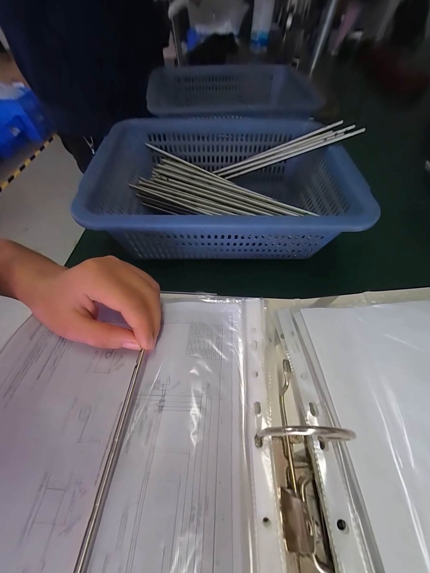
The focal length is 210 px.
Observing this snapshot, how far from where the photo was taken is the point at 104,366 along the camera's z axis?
7.04 inches

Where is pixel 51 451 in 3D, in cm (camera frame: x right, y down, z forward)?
(-11.0, 11.1, 14.1)

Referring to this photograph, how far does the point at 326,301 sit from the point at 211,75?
1.645 feet

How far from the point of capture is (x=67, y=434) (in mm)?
148

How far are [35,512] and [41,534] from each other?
0.012 m

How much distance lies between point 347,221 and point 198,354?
0.185 m

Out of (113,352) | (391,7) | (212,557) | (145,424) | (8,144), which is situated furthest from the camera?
(8,144)

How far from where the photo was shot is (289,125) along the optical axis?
0.312 m

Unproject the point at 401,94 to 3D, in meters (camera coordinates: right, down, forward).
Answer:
(0.465, -0.478, 0.525)

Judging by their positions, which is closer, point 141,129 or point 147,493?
point 147,493

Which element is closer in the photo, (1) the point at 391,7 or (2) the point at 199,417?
(2) the point at 199,417

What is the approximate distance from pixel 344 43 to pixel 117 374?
114.9cm

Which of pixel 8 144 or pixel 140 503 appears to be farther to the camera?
pixel 8 144

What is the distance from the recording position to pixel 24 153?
1.508 meters

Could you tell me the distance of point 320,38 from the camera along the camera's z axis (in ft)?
2.318

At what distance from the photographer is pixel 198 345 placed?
18.8cm

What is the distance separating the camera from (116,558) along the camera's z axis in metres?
0.113

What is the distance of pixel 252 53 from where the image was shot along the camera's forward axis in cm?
63.1

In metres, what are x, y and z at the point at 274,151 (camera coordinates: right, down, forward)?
(0.084, -0.192, 0.298)

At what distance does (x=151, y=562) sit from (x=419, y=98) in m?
0.901

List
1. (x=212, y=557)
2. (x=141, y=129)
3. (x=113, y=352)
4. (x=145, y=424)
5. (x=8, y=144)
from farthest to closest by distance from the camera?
(x=8, y=144) → (x=141, y=129) → (x=113, y=352) → (x=145, y=424) → (x=212, y=557)

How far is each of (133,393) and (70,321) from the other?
0.244 feet

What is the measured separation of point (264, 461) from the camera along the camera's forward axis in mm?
140
